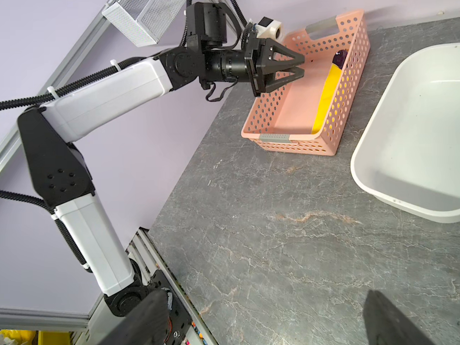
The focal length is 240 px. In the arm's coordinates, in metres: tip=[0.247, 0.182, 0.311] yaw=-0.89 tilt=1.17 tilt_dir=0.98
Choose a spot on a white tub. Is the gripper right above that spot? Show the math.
White tub: pixel (430, 152)
Where the gripper would land: (403, 331)
Gap right in the picture ≈ 0.106 m
Gap up in the picture ≈ 0.214 m
Picture right, in the arm's axes = (cos(yaw), sin(yaw)) = (cos(-0.89), sin(-0.89)) = (0.629, -0.777)
Picture up, in the arm's axes = (-sin(yaw), cos(yaw)) = (0.777, 0.629)
Move = gap right · picture right + gap up · picture up = 0.106 · (0.629, -0.777) + 0.214 · (0.777, 0.629) = (0.233, 0.052) m
Target = tip + move = (0.247, 0.182) + (0.233, 0.052) = (0.480, 0.234) m
Distance to move = √(0.233² + 0.052²) = 0.239 m
Lined up (within 0.02 m)? 0.239 ≥ 0.02, so no
